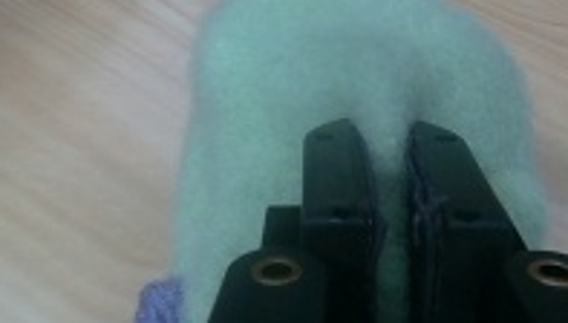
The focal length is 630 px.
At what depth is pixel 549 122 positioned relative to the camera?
20.7 centimetres

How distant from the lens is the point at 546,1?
0.228 m

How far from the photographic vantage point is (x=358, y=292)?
73mm

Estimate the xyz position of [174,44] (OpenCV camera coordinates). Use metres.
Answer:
(-0.040, -0.043, 0.232)

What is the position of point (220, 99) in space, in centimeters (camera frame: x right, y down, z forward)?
(-1.2, -1.2, 12.0)

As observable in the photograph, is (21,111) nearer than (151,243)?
No

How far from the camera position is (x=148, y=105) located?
0.221m

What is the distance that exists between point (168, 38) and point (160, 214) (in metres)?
0.069

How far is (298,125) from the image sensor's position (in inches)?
4.34

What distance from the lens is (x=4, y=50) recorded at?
0.235 metres

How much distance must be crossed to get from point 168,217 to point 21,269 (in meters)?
0.048

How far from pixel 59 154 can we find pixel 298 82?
0.422 feet

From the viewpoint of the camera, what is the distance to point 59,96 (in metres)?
0.225

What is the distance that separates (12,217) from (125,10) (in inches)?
3.42

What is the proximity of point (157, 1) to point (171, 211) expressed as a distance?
0.086 meters

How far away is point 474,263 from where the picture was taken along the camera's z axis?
0.071m

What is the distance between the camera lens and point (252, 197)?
108mm

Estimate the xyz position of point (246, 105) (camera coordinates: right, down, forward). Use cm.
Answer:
(-0.7, -1.0, 11.6)
